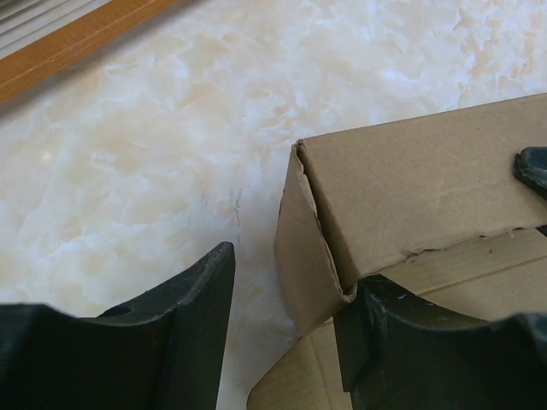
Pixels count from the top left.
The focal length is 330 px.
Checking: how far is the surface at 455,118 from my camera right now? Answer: ~11.7 centimeters
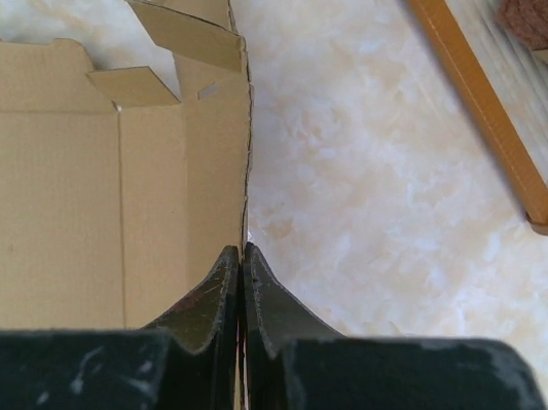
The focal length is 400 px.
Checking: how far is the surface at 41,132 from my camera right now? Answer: ~22.2 centimeters
